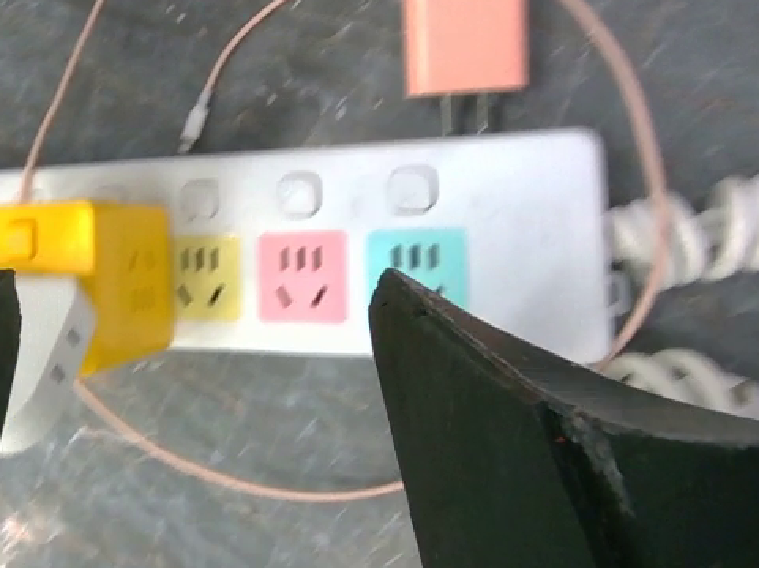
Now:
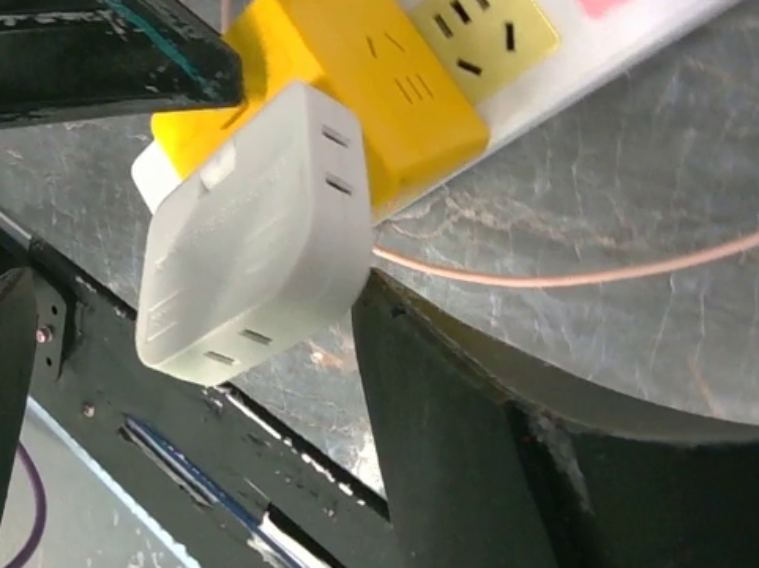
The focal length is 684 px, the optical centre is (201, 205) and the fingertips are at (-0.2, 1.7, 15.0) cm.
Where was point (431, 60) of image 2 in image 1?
[166, 276]
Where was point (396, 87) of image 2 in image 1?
[132, 296]
